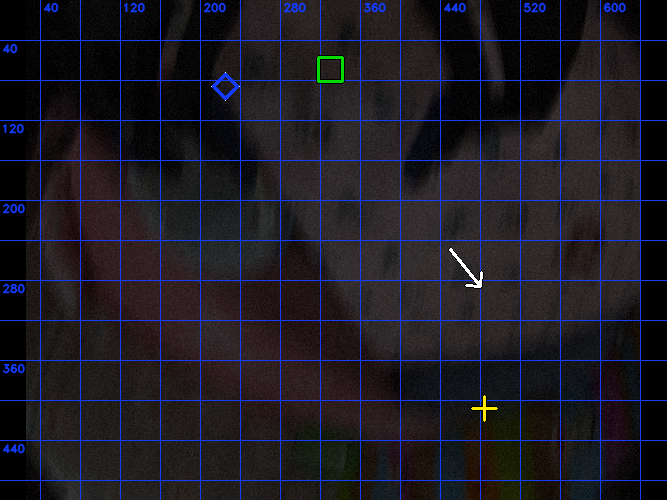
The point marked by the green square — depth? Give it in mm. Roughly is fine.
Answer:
156 millimetres
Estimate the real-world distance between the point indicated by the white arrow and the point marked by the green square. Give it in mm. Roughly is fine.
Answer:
291 millimetres
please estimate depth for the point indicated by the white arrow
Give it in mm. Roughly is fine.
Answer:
262 millimetres
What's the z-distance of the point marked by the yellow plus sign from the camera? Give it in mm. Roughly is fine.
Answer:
624 millimetres
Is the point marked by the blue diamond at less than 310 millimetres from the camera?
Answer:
yes
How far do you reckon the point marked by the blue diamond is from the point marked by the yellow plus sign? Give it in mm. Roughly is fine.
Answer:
1110 millimetres
